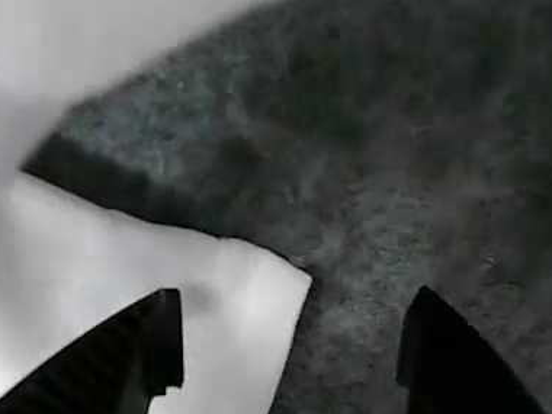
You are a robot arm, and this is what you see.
The depth at the surface at (x=23, y=253) is 13 centimetres.
The depth at the surface at (x=459, y=2) is 11 centimetres.
The depth at the surface at (x=313, y=249) is 13 centimetres.
The depth at the surface at (x=282, y=48) is 11 centimetres.
The depth at the surface at (x=256, y=21) is 11 centimetres.
The depth at the surface at (x=459, y=121) is 12 centimetres.
The surface at (x=121, y=128) lies at roughly 12 centimetres from the camera.
In the real scene, the surface at (x=459, y=121) and the surface at (x=23, y=253) are separated by 9 centimetres, point to point.
